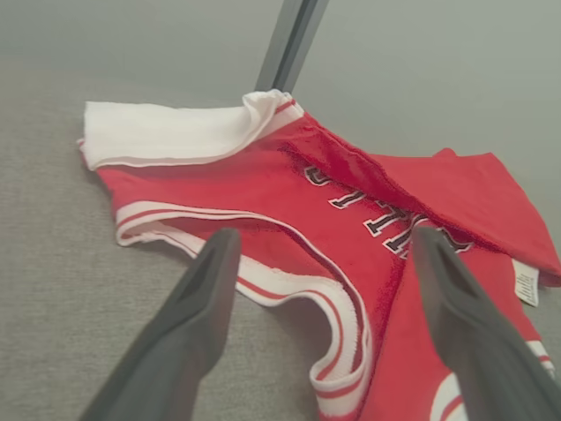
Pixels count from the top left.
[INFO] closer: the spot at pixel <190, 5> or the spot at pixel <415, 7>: spot at pixel <190, 5>
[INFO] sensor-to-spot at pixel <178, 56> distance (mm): 654
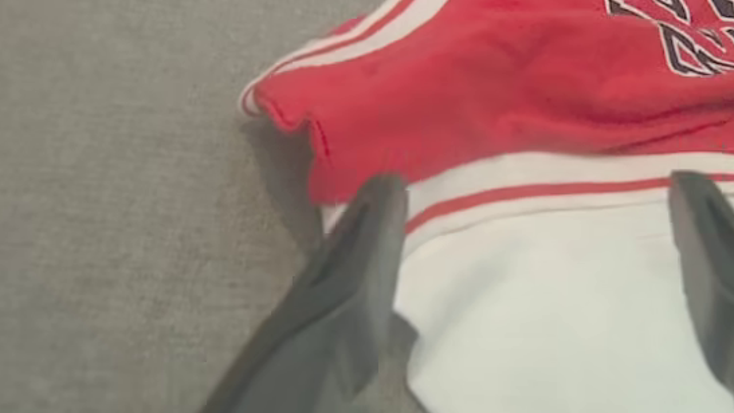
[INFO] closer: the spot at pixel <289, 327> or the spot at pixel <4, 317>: spot at pixel <289, 327>
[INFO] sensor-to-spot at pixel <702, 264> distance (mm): 79
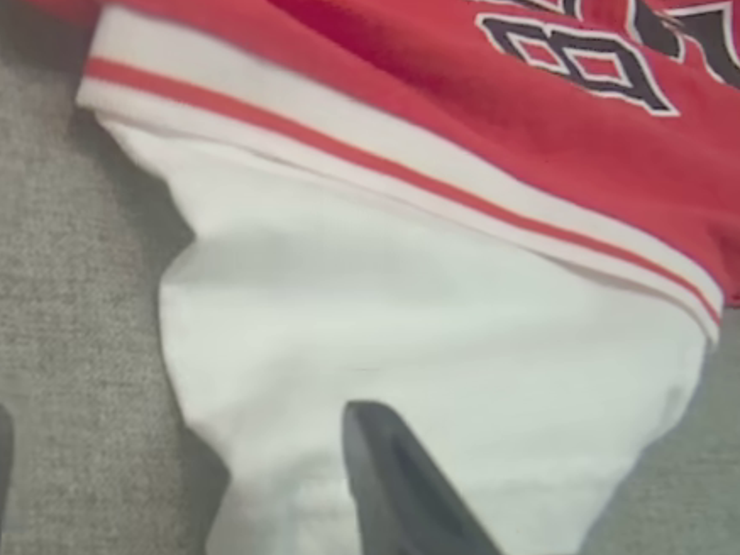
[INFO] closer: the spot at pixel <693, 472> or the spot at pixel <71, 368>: spot at pixel <71, 368>
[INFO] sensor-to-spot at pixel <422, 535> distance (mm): 81
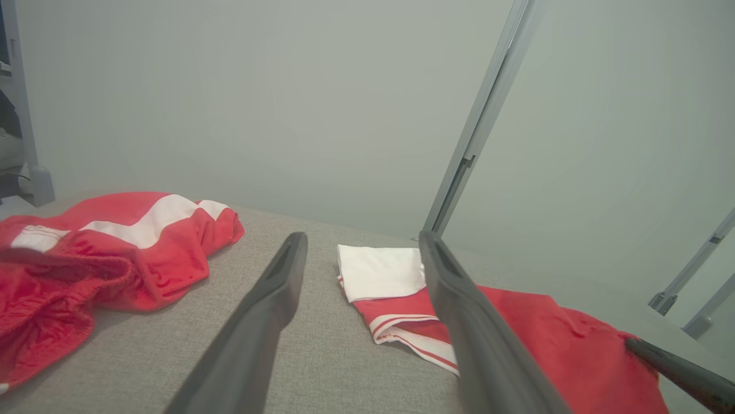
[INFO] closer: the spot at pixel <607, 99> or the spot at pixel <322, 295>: spot at pixel <322, 295>
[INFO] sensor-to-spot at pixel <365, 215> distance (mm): 761
